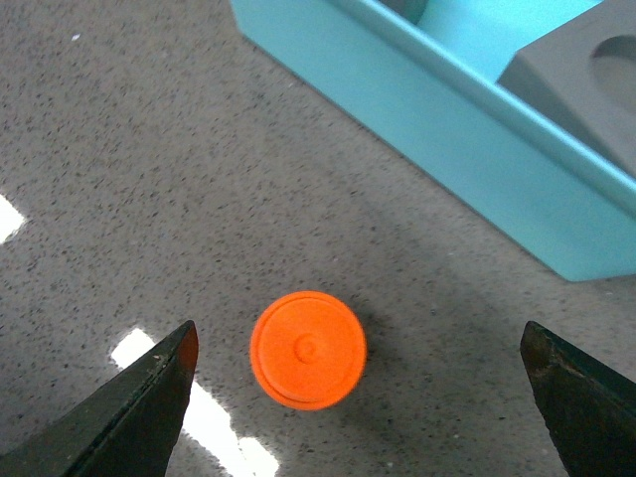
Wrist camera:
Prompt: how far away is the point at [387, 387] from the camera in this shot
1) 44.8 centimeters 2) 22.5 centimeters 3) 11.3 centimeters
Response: 2)

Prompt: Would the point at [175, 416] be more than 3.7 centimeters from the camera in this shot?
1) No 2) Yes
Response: 2)

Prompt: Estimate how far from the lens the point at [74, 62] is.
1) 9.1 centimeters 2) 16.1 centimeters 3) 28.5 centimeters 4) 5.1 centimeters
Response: 3)

